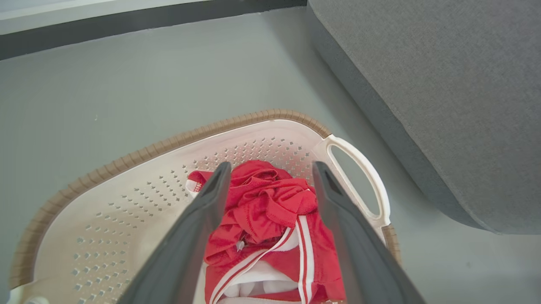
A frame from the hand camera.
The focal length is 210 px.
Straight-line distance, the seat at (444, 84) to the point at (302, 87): 24.2 cm.
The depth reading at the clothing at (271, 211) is 19.7 cm.
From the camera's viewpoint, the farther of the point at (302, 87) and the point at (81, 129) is the point at (302, 87).
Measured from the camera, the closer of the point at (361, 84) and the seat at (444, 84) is the seat at (444, 84).
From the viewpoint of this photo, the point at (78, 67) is 30.3 cm away.
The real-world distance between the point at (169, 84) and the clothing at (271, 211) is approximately 29.1 cm.
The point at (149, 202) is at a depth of 24.0 cm.
